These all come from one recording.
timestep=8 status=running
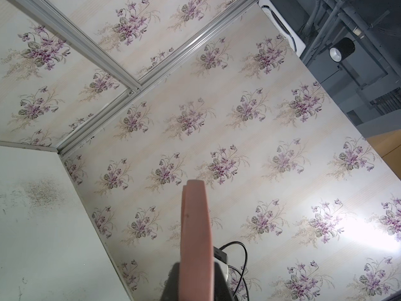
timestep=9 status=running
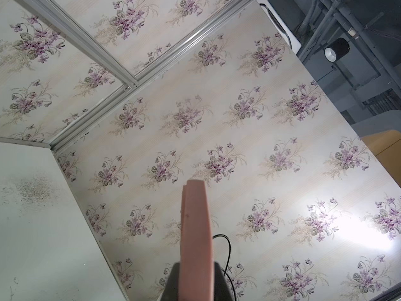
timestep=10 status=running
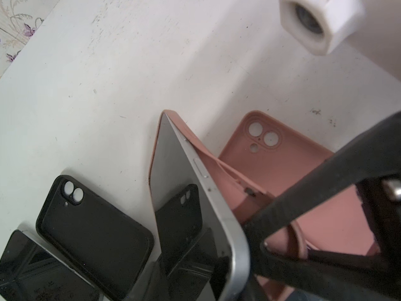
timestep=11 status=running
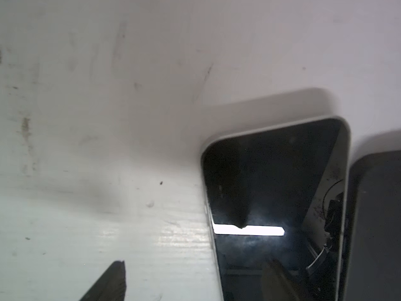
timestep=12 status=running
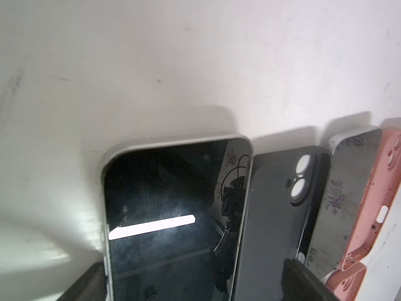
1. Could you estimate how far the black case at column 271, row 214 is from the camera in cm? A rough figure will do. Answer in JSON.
{"estimate_cm": 14}
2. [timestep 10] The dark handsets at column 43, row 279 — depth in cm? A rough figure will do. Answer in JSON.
{"estimate_cm": 24}
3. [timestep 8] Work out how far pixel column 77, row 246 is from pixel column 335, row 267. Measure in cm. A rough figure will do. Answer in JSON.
{"estimate_cm": 83}
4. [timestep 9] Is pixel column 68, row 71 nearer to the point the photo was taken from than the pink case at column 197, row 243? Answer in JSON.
{"estimate": false}
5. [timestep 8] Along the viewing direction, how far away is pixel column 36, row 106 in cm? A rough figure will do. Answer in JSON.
{"estimate_cm": 65}
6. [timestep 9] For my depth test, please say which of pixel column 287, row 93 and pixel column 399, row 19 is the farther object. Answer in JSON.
{"estimate": "pixel column 399, row 19"}
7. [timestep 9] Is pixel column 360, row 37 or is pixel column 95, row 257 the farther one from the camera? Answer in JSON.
{"estimate": "pixel column 360, row 37"}
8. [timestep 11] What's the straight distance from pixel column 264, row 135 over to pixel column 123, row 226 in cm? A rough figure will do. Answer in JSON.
{"estimate_cm": 8}
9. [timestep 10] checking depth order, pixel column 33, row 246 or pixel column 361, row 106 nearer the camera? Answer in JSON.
{"estimate": "pixel column 361, row 106"}
